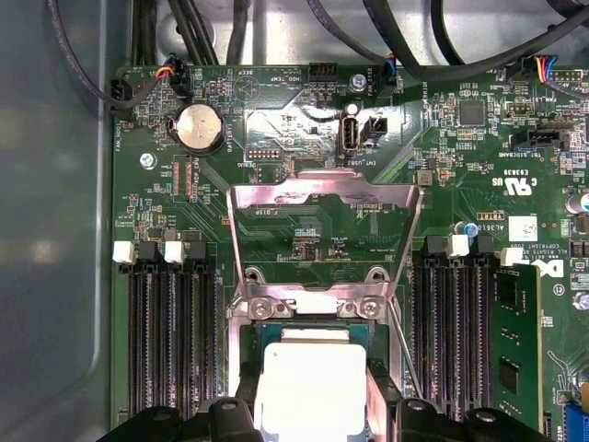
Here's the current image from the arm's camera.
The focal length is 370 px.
3D distance between pixel (331, 381) and pixel (109, 349)	9.7 centimetres
pixel (336, 276) depth (from camera)	16.2 centimetres
pixel (436, 101) camera depth	16.5 centimetres
nearest to cam (pixel (331, 381)|pixel (121, 31))	pixel (331, 381)
camera depth of pixel (109, 349)	15.9 centimetres
depth at pixel (338, 110)	16.5 centimetres
